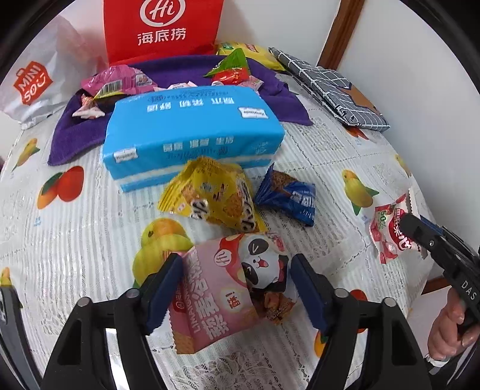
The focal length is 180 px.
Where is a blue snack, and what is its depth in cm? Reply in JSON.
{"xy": [291, 195], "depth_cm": 16.3}
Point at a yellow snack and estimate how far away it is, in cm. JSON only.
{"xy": [216, 195], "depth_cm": 11.9}
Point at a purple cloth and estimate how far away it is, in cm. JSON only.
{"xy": [179, 71], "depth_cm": 27.9}
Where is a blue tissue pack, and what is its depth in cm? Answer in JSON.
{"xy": [192, 132], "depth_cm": 12.6}
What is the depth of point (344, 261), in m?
0.153
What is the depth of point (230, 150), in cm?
15.1
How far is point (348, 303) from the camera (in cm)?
6.2
